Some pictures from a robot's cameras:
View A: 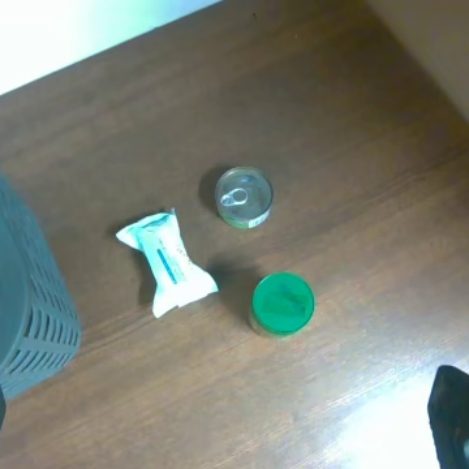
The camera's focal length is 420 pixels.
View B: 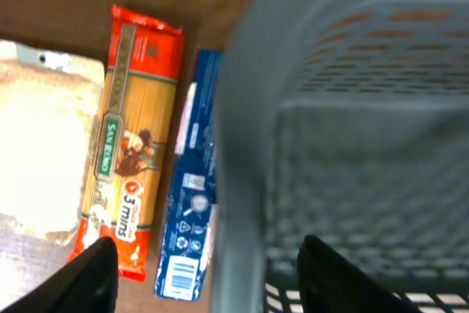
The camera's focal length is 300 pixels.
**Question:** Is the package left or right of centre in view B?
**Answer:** left

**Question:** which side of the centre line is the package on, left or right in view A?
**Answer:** left

